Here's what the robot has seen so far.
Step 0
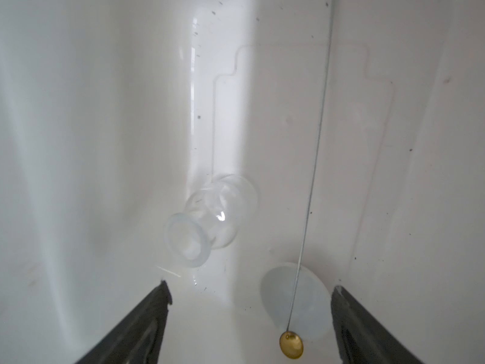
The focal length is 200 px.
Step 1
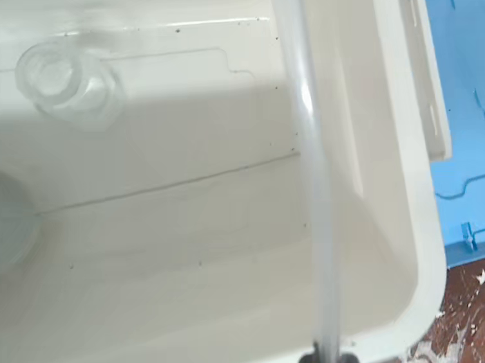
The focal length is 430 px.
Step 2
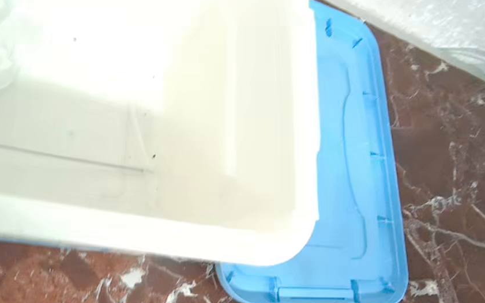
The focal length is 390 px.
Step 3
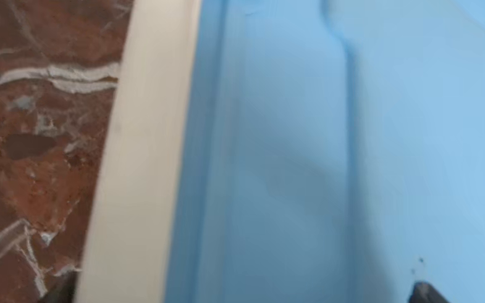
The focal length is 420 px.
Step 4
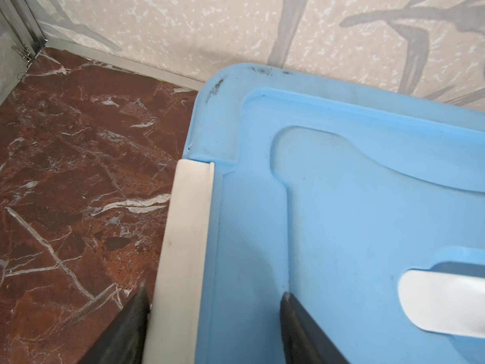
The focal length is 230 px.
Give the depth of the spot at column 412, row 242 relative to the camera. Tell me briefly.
Maybe 132 mm.
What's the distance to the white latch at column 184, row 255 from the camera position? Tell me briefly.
The white latch at column 184, row 255 sits about 92 mm away.
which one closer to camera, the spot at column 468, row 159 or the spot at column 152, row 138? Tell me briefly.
Closer: the spot at column 468, row 159
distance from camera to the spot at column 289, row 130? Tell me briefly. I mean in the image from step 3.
Roughly 122 mm from the viewpoint.
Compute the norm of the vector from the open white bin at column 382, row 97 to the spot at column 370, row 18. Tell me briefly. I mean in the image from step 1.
36 mm or so.
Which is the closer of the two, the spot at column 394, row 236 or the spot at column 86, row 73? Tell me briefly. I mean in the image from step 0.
The nearer one is the spot at column 86, row 73.
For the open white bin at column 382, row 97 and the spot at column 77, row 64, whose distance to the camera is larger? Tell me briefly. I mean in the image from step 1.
The spot at column 77, row 64, by depth.
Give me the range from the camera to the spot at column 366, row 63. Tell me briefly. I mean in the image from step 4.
It's about 335 mm away.
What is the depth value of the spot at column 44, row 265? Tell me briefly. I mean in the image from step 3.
It's 247 mm away.
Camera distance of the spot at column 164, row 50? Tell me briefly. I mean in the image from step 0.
Roughly 165 mm.
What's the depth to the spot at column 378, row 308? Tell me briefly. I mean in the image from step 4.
Maybe 113 mm.
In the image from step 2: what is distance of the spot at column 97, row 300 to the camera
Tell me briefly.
Somewhere near 287 mm.
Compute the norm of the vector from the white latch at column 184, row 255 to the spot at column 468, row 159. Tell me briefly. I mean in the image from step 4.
My estimate is 191 mm.
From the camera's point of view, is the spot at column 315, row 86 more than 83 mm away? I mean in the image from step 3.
yes
